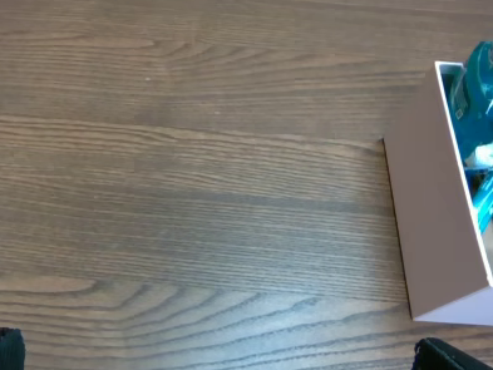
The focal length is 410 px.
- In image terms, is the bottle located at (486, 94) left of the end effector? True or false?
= false
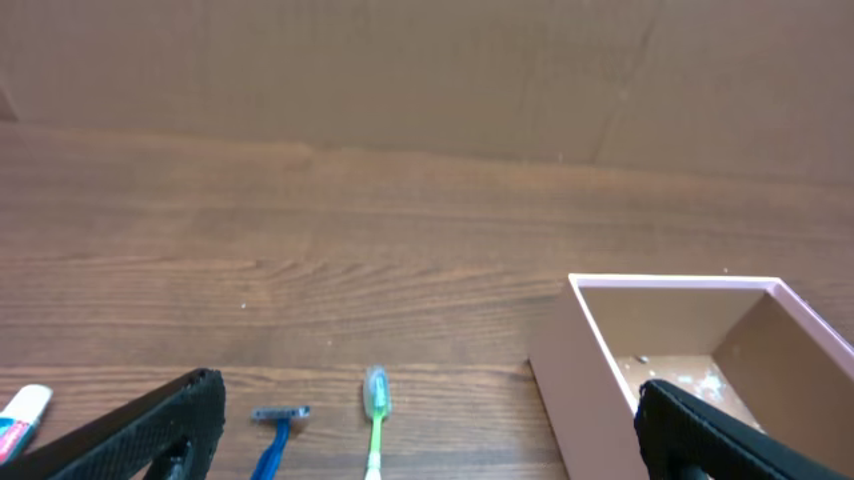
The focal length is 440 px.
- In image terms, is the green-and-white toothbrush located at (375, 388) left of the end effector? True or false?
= true
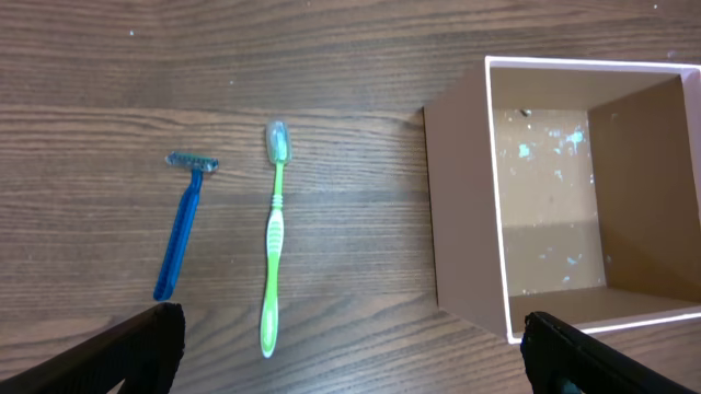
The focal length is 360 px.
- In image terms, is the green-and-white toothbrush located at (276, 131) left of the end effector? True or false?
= true
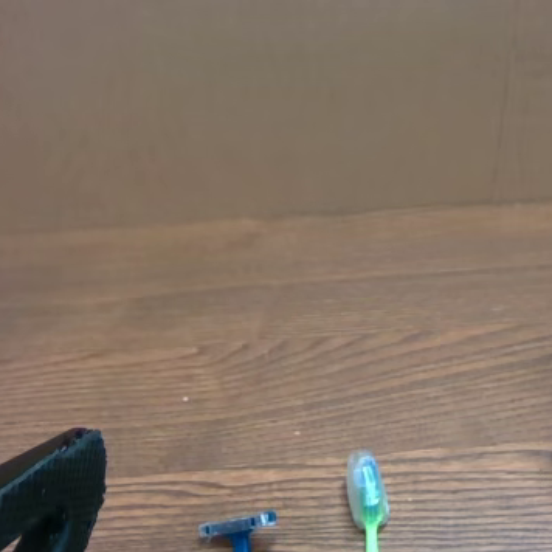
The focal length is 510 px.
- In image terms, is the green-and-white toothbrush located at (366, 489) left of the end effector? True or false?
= false
